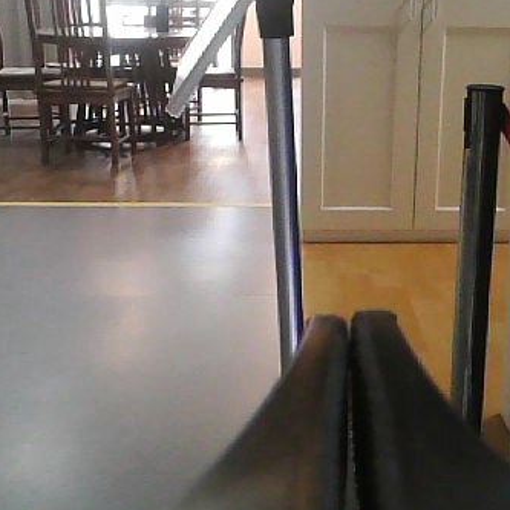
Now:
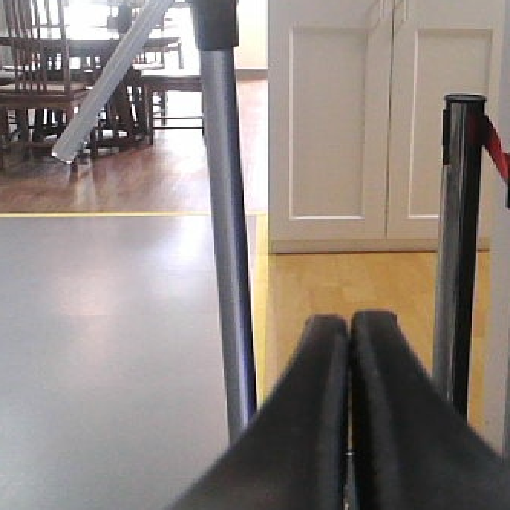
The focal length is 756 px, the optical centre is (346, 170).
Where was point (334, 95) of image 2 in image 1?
[365, 91]
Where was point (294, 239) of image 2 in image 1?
[325, 229]
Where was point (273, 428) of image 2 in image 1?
on the gripper
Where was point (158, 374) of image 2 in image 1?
[198, 349]
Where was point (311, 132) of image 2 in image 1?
[342, 126]
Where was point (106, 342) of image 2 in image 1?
[149, 320]
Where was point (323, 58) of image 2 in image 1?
[355, 56]
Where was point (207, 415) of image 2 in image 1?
[244, 386]
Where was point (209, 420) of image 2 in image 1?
[245, 390]
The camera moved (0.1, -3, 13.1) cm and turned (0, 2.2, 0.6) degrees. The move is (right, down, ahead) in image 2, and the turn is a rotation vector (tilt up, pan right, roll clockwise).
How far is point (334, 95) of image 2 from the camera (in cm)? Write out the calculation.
Match in image 1: (365, 91)
Lens distortion: small
Corrected for the turn = (365, 91) rotated by (0, -2.2, -0.6) degrees = (335, 91)
Disparity in y = 91 - 95 = -4 px, too small to triangulate
Depth by eye ≈ 312.9 cm
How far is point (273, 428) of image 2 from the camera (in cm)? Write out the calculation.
Match in image 1: it moves with the camera, so can't triangulate
Depth by eye ≈ 8.3 cm
